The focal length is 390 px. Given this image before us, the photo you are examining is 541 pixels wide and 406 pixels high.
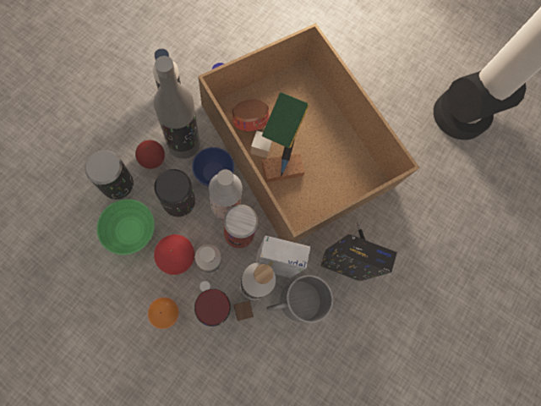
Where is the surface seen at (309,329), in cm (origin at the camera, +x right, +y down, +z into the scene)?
(8.1, 26.2, 81.7)

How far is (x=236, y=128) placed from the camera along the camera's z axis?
92.6 cm

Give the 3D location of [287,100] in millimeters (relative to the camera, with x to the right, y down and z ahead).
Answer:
(35, -216, 821)

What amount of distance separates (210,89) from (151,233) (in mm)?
355

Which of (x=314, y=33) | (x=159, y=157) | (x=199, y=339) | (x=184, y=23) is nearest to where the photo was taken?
(x=199, y=339)

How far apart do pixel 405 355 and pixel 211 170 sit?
57.0cm

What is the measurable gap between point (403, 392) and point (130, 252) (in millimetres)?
622

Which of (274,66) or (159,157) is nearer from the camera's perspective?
(159,157)

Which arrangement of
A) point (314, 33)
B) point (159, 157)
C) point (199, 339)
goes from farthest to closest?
1. point (314, 33)
2. point (159, 157)
3. point (199, 339)

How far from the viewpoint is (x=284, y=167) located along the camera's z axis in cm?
86.9

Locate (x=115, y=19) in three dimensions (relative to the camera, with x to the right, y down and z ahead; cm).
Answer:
(-40.3, -47.8, 98.2)

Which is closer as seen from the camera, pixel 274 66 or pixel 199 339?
pixel 199 339

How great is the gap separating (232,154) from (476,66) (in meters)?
0.69

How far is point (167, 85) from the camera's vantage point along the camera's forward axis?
64.8cm

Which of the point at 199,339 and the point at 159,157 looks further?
the point at 159,157

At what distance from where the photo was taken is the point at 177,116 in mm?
713

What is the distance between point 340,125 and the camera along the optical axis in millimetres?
957

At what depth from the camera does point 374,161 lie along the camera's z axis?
37.00 inches

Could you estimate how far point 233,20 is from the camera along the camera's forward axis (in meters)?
1.02

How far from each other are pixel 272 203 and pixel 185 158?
0.26 metres

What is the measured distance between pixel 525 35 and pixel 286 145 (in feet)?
1.53

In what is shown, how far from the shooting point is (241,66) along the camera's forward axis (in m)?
0.87

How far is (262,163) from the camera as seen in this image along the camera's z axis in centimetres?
89.2
